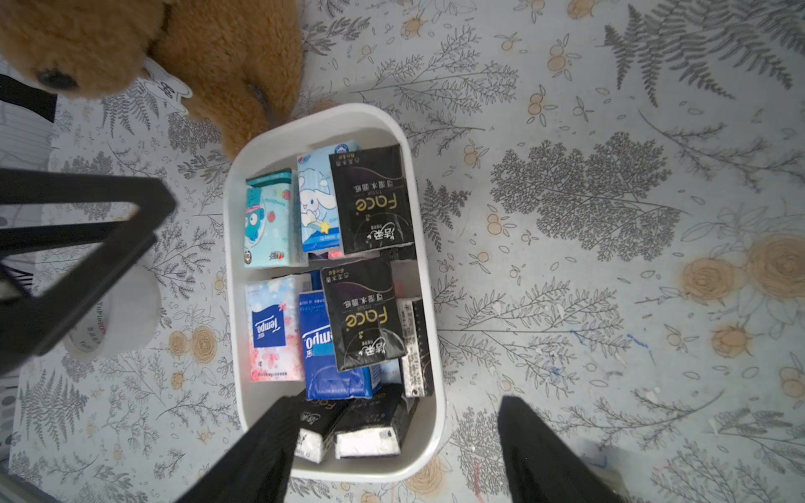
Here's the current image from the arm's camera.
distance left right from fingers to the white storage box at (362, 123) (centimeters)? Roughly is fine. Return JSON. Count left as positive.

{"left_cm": 3}

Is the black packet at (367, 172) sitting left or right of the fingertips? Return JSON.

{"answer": "left"}

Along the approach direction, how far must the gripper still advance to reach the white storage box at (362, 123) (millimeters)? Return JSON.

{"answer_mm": 160}

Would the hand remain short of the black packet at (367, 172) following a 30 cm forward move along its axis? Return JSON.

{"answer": false}

